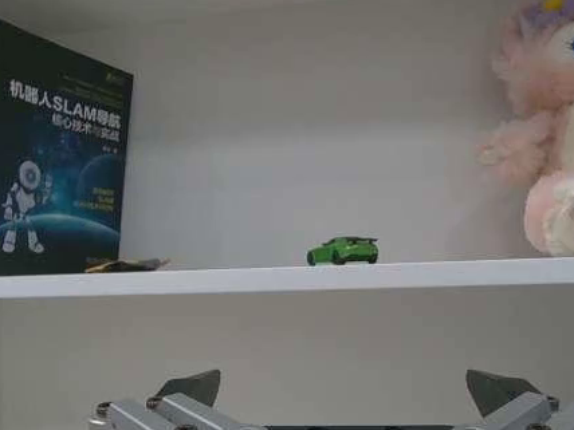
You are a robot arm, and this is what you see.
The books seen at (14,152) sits 562 millimetres from the camera.
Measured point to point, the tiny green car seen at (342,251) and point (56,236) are 348 millimetres apart.
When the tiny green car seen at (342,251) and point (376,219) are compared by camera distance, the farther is point (376,219).
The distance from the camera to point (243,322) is 656 millimetres.
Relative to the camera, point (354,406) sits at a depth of 614 millimetres.
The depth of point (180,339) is 673 millimetres.
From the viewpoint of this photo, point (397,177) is 621 millimetres away.
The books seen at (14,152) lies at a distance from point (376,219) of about 396 millimetres.
